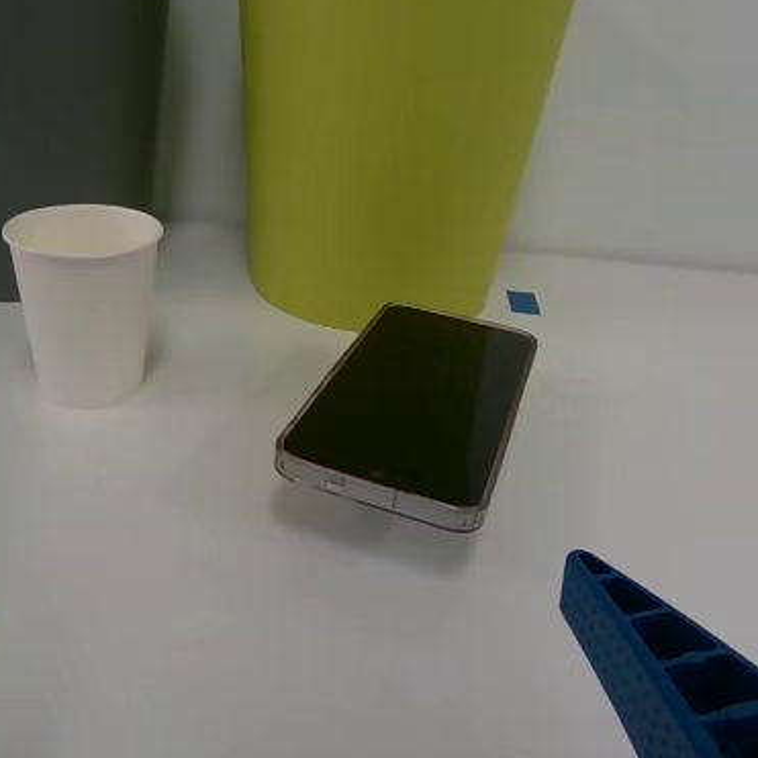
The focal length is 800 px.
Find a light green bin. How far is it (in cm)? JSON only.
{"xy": [393, 92], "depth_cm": 40.7}
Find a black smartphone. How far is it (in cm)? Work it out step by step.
Position in the image: (421, 415)
Edge pixels: (324, 381), (508, 437)
Size in the image = √((508 − 324)² + (437 − 381)²) = 192 px
Actual size ≈ 7.9 cm
Distance from the camera = focal length × actual size / size in the image = 800 × 7.9 / 192 = 32.9 cm
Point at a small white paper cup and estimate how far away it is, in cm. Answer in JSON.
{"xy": [86, 293], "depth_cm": 35.0}
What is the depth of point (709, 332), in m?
0.513
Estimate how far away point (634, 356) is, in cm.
47.4
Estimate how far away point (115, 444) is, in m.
0.364
